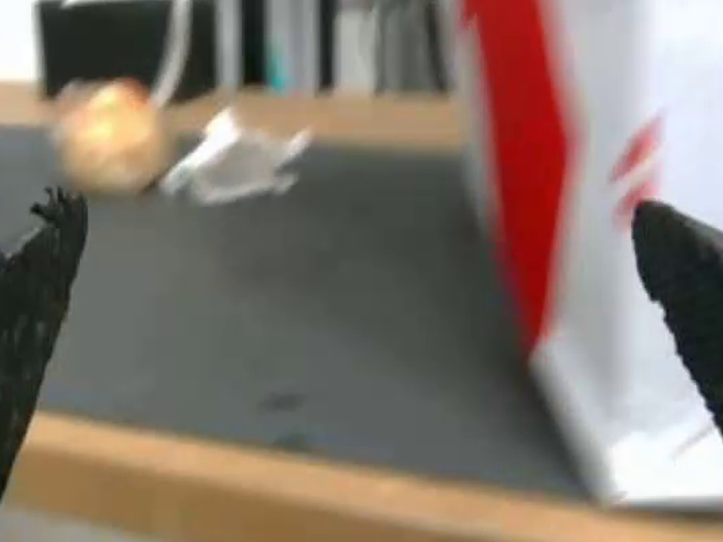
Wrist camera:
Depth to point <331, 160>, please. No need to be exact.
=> Roughly 553 mm.
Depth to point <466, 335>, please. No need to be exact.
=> Roughly 312 mm.
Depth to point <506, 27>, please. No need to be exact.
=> Roughly 239 mm.
